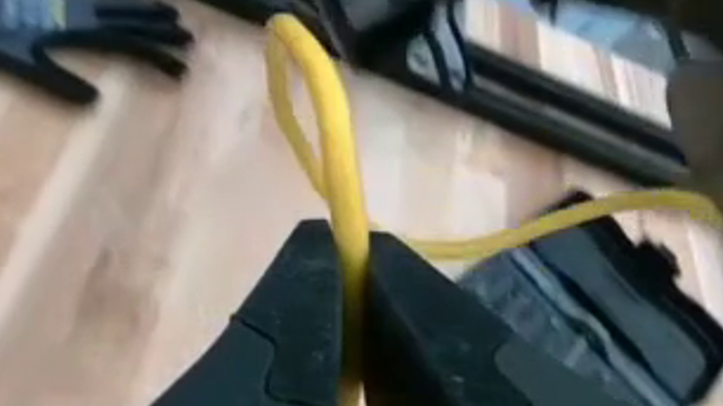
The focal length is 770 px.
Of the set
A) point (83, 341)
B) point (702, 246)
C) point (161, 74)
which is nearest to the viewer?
point (83, 341)

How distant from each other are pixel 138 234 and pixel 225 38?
7.50 inches

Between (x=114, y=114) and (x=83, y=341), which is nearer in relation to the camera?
(x=83, y=341)

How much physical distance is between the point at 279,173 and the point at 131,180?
10.2 cm

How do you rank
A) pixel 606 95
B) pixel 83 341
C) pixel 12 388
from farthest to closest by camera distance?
pixel 606 95, pixel 83 341, pixel 12 388

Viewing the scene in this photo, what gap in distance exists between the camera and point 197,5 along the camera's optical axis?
0.57 metres

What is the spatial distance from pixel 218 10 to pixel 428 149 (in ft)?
0.64

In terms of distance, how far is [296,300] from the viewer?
0.266 ft

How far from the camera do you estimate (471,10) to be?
2.359 ft

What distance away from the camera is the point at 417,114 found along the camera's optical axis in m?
0.61

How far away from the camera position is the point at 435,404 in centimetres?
7.2

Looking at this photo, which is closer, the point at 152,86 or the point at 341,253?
the point at 341,253

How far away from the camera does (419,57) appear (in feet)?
2.01

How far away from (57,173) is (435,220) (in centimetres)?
25.8

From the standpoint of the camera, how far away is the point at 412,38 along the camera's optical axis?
9.12 inches

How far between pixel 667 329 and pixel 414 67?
0.26m

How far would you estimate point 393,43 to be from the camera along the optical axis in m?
0.23

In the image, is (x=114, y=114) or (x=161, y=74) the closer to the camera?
(x=114, y=114)

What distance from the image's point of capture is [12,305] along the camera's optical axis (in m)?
0.38

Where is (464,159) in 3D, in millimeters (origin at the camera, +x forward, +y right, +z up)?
(601, 77, 35)

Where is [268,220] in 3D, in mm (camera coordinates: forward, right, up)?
(485, -60, -11)

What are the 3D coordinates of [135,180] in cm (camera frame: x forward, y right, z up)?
(45.8, -13.8, 1.4)
